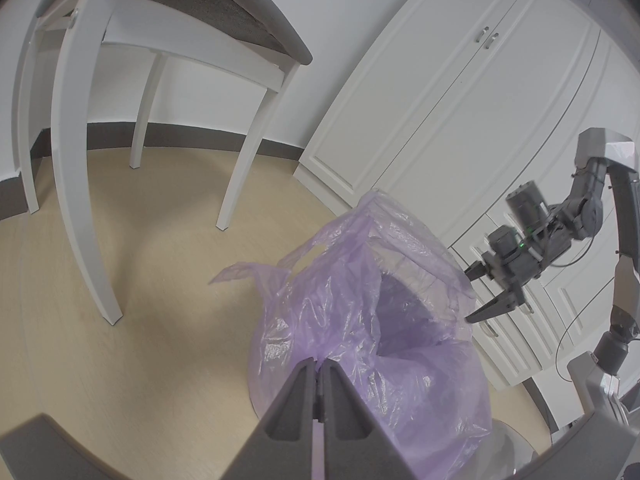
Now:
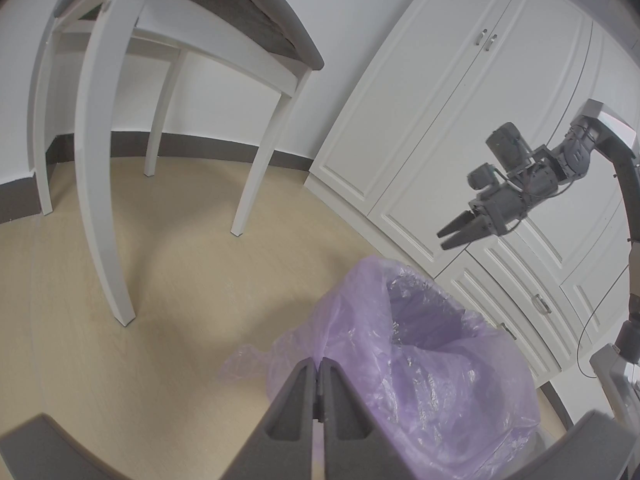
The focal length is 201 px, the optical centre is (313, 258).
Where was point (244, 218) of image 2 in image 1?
[229, 213]
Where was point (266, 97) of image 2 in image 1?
[252, 90]
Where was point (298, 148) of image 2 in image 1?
[288, 137]
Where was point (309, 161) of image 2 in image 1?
[300, 150]
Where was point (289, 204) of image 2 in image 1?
[276, 196]
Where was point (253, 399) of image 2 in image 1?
[235, 393]
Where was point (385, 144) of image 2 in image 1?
[376, 138]
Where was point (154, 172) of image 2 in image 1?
[139, 164]
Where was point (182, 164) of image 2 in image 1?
[168, 155]
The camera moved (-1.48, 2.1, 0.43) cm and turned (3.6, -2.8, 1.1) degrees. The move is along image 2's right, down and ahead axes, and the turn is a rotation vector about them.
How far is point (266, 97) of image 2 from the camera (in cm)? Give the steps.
Same point in image 1: (252, 90)
Lens distortion: too large to triangulate
Depth ≈ 72.1 cm
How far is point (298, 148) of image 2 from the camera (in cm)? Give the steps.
Same point in image 1: (288, 137)
Lens distortion: too large to triangulate
Depth ≈ 109.8 cm
